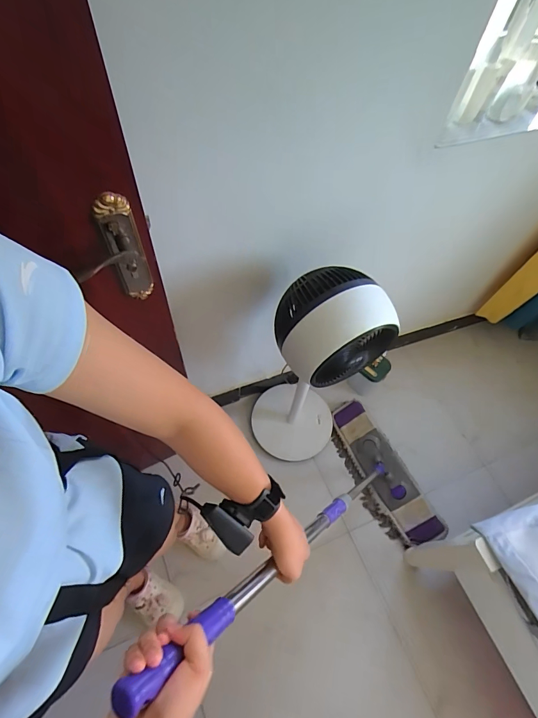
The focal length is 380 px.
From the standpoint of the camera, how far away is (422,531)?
1.266 metres

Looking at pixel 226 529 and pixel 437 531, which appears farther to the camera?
pixel 437 531

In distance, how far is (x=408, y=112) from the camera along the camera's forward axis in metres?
0.713

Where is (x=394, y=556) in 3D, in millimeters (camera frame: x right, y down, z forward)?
(428, 671, 1292)

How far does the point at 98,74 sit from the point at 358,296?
53.3 cm

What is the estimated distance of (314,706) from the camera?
1.085m

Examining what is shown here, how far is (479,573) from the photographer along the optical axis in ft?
3.811

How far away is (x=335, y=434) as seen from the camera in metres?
1.471

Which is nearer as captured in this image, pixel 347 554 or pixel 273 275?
pixel 273 275

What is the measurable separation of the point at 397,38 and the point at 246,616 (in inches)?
57.75

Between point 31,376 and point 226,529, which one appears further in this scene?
point 226,529

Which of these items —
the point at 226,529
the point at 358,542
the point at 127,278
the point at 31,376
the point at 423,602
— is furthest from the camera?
the point at 358,542

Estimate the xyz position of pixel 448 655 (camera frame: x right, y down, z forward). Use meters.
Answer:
(0.536, 0.884, 1.134)

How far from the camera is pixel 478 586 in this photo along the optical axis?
3.790 feet

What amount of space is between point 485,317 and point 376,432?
716 millimetres

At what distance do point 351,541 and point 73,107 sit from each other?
4.365 feet

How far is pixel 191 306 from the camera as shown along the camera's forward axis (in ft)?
2.910

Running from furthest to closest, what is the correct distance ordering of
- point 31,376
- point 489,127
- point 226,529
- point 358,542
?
1. point 358,542
2. point 489,127
3. point 226,529
4. point 31,376

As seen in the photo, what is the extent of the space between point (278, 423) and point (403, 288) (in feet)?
2.287

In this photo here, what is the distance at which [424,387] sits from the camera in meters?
1.523

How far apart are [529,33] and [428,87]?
2.165 feet

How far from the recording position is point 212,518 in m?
0.466

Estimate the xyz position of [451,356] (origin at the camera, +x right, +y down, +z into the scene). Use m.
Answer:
(0.747, -0.009, 1.553)
